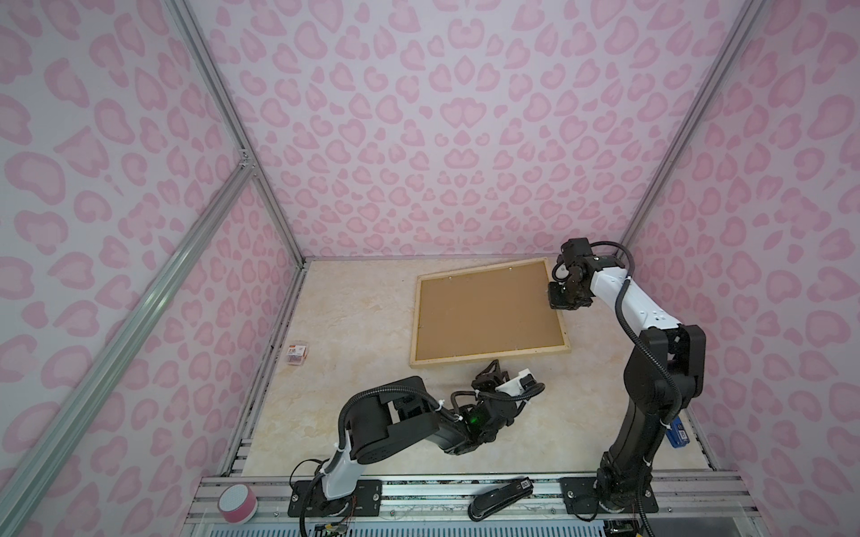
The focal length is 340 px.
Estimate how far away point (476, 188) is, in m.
1.058
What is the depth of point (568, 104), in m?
0.873
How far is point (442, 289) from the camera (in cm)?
112.7
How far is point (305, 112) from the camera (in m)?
0.871
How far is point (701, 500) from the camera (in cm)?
74.5
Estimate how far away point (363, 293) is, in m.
1.132
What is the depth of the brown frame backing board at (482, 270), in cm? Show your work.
Physical span ≈ 40.8 cm
Edges: (421, 279), (544, 261)
Span in pixels = √((544 − 421)² + (279 − 261)²) = 124 px
Distance from the camera = focal length × physical span ÷ span in pixels = 340 × 40.8 ÷ 124 = 111.9 cm
